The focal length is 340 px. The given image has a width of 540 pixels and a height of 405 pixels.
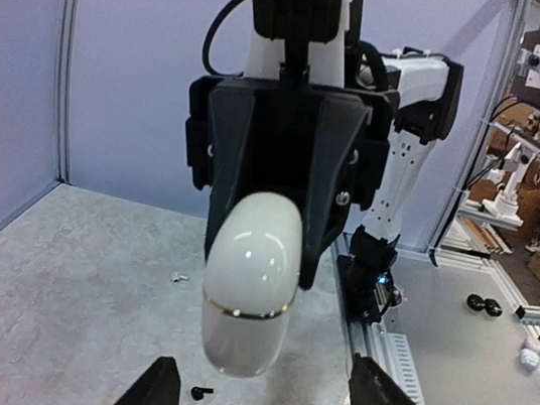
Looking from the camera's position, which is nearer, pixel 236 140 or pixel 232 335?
pixel 232 335

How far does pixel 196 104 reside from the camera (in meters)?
0.16

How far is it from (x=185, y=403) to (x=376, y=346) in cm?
33.2

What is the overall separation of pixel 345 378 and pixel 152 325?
1.001 ft

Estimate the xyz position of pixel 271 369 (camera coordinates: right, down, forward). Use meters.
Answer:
(0.003, 0.244, 0.462)

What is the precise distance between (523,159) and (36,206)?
127.3cm

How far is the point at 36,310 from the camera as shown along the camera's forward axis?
0.43 metres

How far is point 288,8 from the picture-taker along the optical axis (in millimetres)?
122

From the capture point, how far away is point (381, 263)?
0.59 m

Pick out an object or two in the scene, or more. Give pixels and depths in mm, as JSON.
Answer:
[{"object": "black earbud", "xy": [201, 392], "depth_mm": 398}]

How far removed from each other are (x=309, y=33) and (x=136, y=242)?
613mm

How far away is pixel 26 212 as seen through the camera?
2.087 ft

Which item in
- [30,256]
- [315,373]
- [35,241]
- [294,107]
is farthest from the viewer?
[35,241]

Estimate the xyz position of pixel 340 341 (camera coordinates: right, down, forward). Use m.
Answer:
(0.118, 0.233, 0.538)

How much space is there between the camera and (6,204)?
2.004 ft

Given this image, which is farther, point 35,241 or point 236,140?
point 35,241

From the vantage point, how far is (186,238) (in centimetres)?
70.6

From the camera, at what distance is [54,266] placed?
0.53 m
